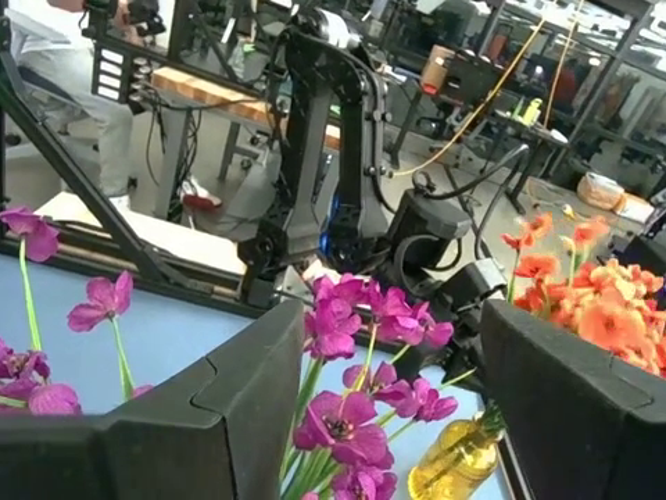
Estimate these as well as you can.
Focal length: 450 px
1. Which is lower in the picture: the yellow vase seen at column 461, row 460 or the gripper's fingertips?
the yellow vase seen at column 461, row 460
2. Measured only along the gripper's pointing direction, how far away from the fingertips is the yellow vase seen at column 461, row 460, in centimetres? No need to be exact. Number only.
25
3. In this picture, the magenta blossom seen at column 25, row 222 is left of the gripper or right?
left
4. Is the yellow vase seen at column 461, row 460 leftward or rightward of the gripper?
right
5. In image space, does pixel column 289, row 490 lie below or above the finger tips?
below
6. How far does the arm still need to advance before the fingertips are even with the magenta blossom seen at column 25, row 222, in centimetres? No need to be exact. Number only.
13
